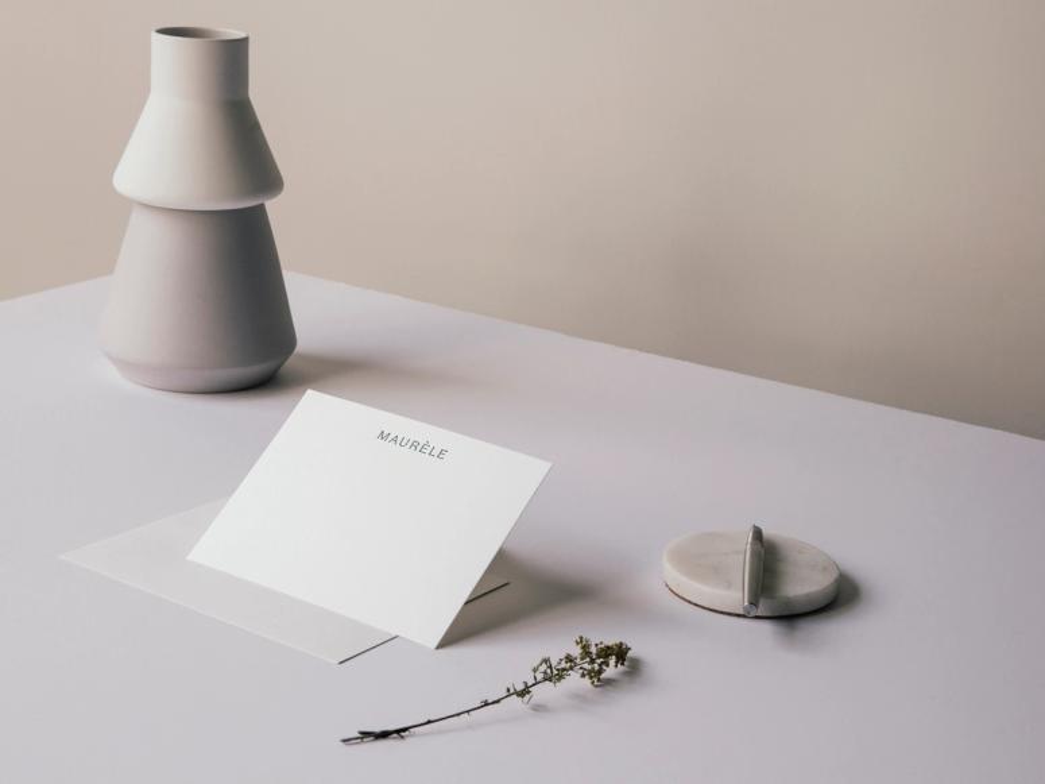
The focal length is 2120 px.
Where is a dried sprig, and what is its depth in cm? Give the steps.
Location: (541, 674)
Endpoints: (347, 744), (630, 647)
Span in the image = √((630 − 347)² + (744 − 647)²) = 299 px
Physical span ≈ 15.2 cm
Distance = focal length × physical span / span in the image = 2120 × 15.2 / 299 = 107.8 cm
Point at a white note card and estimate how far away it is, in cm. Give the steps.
Location: (372, 514)
Endpoints: (208, 528), (521, 512)
Span in the image = √((521 − 208)² + (528 − 512)²) = 313 px
Physical span ≈ 17.1 cm
Distance = focal length × physical span / span in the image = 2120 × 17.1 / 313 = 115.8 cm
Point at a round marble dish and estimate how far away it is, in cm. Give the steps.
Location: (726, 566)
Endpoints: (664, 564), (838, 582)
Span in the image = √((838 − 664)² + (582 − 564)²) = 175 px
Physical span ≈ 9.6 cm
Distance = focal length × physical span / span in the image = 2120 × 9.6 / 175 = 116.3 cm
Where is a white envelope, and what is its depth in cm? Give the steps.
Location: (224, 591)
Endpoints: (66, 555), (499, 587)
Span in the image = √((499 − 66)² + (587 − 555)²) = 434 px
Physical span ≈ 23.6 cm
Distance = focal length × physical span / span in the image = 2120 × 23.6 / 434 = 115.3 cm
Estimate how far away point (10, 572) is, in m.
1.151
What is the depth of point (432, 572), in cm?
112.4
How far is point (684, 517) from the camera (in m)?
1.275
